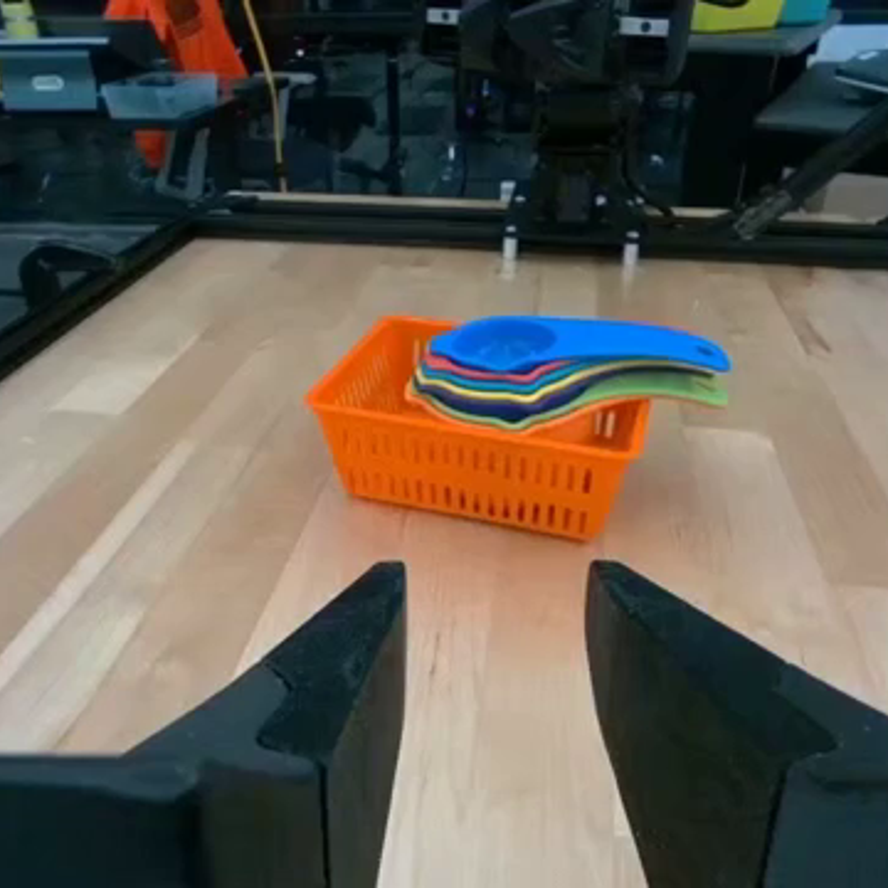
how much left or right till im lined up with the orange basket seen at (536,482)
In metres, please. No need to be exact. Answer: Maybe 0.04 m to the right.
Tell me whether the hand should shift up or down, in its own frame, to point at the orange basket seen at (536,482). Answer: It's down.
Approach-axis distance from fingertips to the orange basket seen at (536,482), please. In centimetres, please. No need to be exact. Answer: Something like 23 cm.
